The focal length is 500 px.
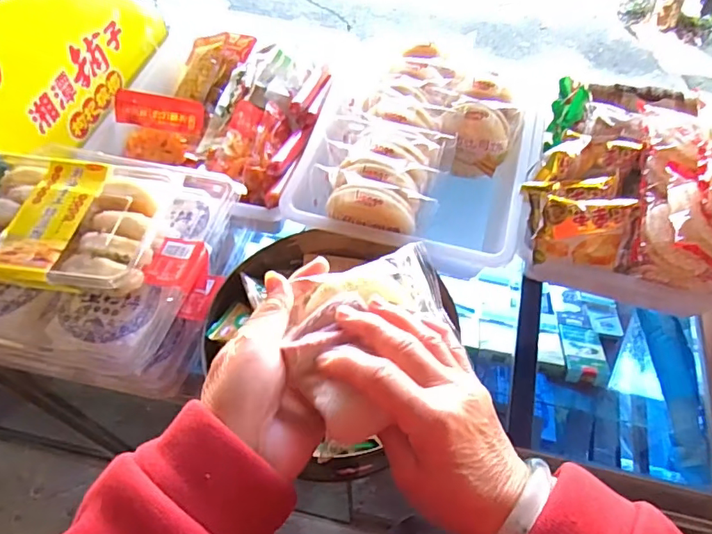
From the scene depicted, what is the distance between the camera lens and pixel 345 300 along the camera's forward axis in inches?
12.75

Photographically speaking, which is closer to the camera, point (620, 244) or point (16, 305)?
point (16, 305)

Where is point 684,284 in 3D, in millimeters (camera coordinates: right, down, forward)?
(327, 18, 478)

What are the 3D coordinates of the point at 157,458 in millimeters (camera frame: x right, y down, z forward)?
(-94, 92, 250)

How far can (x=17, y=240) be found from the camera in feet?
1.34

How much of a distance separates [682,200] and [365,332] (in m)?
0.35

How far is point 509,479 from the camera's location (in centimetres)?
26.0

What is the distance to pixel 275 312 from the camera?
0.998ft

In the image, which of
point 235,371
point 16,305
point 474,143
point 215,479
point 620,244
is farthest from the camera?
point 474,143

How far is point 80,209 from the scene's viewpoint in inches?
16.72

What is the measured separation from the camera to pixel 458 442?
251 millimetres

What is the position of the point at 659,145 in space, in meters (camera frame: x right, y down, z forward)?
(0.321, -0.129, 0.508)

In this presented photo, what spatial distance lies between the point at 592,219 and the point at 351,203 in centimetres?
23.2

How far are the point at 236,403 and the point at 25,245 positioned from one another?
25.2 centimetres

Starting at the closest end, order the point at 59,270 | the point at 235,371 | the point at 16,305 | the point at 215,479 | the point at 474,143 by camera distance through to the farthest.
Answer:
1. the point at 215,479
2. the point at 235,371
3. the point at 59,270
4. the point at 16,305
5. the point at 474,143

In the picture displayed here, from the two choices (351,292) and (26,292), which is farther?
(26,292)

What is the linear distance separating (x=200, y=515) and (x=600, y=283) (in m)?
0.44

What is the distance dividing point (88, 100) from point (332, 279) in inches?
17.55

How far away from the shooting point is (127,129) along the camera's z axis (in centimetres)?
62.3

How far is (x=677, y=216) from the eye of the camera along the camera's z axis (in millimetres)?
442

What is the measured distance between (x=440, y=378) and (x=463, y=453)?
0.04m

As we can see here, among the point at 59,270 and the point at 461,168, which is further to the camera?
the point at 461,168

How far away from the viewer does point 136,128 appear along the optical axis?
624 mm
